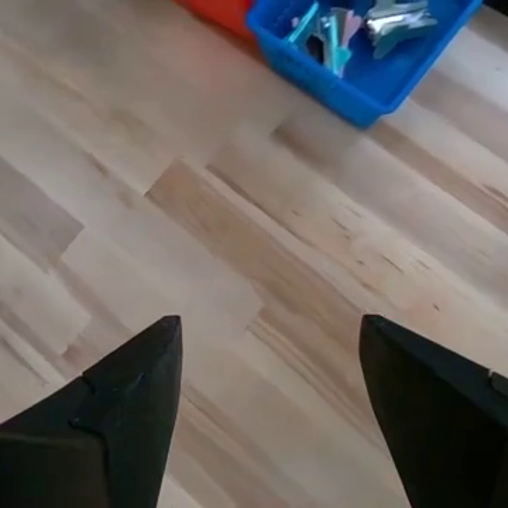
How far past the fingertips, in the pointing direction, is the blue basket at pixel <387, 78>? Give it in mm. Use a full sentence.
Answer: Along where the gripper points, the separation between its tips and the blue basket at pixel <387, 78> is 263 millimetres.
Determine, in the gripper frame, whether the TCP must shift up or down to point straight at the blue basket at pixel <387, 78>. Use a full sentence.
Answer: To aim directly at the blue basket at pixel <387, 78>, the end effector must shift, in its own frame, up.
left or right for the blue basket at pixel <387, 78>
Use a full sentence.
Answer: In this image, the blue basket at pixel <387, 78> sits on the gripper's right.
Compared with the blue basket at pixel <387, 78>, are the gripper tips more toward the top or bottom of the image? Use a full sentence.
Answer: The gripper tips are closer to the bottom edge than the blue basket at pixel <387, 78>.
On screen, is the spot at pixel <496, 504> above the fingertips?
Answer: No.
